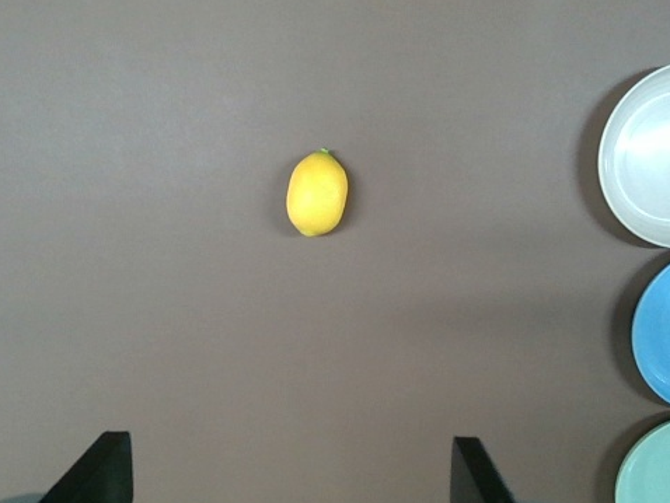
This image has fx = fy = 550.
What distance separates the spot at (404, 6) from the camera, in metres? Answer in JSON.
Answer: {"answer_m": 0.580}
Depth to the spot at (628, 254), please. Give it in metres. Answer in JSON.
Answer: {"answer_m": 0.620}
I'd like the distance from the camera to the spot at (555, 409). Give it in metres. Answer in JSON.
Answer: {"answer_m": 0.647}
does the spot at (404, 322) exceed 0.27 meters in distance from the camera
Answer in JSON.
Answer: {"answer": true}
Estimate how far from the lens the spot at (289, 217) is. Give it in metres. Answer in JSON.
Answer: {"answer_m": 0.575}
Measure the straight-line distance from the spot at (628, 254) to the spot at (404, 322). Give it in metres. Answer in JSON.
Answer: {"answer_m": 0.266}
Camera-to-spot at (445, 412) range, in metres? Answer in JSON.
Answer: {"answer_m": 0.647}
